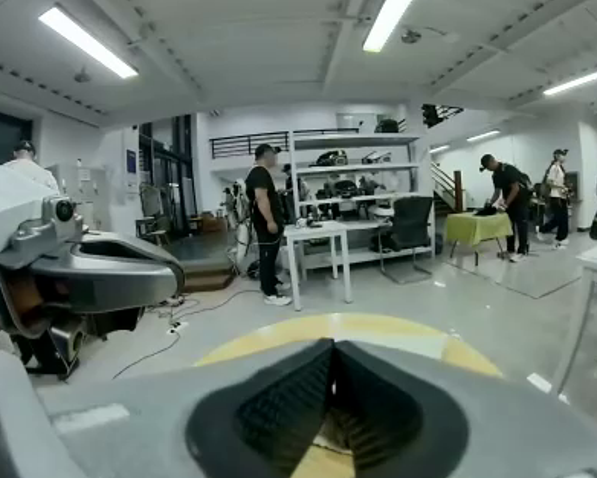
1. Find the depth of the spot at pixel [504, 90]. Report lengths in metres. Digits only.
2.90
2. How far is the spot at pixel [504, 90] from the spot at pixel [344, 78] in metres? Digits only.
3.26
3. So how far away from us is the spot at pixel [481, 109] in this picture in metres? Digits only.
3.36
4. Depth of the spot at pixel [385, 60] from the viewer in metres? Digits only.
2.60
